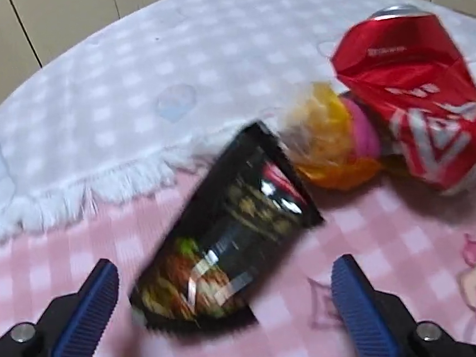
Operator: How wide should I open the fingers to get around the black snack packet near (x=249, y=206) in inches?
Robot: Approx. 1.5 inches
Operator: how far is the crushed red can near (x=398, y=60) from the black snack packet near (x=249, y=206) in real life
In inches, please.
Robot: Approx. 4.1 inches
